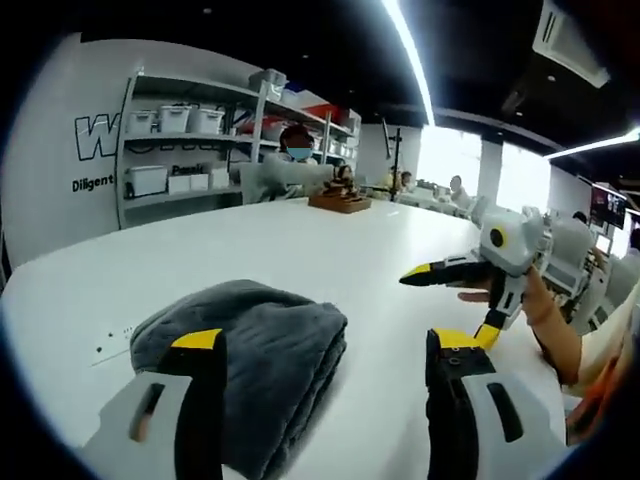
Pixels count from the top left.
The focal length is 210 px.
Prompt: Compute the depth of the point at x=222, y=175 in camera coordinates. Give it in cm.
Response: 214.3 cm.

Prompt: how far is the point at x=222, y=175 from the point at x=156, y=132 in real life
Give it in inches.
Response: 40.1 in.

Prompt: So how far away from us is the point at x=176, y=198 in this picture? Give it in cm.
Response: 159.8 cm.

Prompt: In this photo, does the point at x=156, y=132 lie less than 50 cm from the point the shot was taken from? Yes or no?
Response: No.

